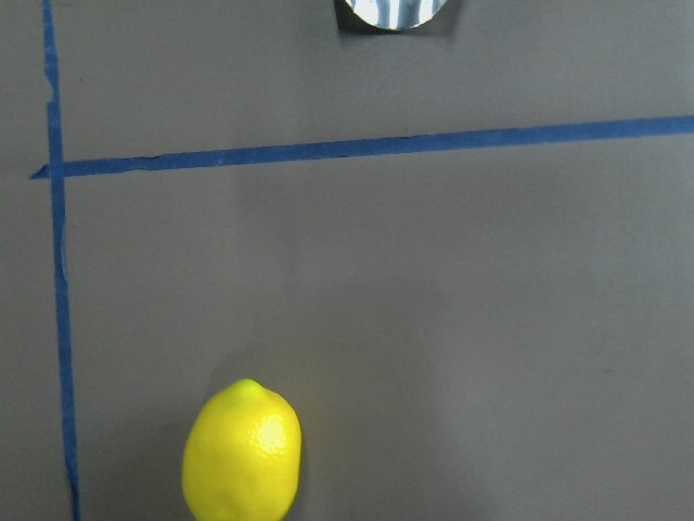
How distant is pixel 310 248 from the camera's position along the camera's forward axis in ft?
1.026

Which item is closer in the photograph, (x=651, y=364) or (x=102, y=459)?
(x=651, y=364)

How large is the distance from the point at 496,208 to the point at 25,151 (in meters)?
0.309

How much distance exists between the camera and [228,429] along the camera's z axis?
268mm

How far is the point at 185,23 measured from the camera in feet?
1.046

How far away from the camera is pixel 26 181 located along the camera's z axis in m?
0.335

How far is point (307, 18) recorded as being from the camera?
12.18 inches

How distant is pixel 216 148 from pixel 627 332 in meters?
0.272

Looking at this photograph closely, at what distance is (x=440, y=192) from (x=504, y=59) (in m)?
0.086

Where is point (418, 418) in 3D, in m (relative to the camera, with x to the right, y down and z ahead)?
(0.043, 0.098, 0.307)

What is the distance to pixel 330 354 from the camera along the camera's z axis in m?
0.313

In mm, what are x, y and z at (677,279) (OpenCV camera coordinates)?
(189, 12, 287)

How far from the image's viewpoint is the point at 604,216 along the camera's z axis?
291mm

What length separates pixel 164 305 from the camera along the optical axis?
1.068 ft

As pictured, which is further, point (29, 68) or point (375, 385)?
point (29, 68)

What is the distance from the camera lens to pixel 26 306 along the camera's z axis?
0.337 metres

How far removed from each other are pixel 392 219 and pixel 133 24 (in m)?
0.209

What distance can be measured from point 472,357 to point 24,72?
0.345 metres

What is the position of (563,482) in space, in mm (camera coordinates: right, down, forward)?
(128, 133, 297)

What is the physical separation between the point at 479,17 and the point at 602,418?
0.247 metres

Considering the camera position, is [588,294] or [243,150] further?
[243,150]
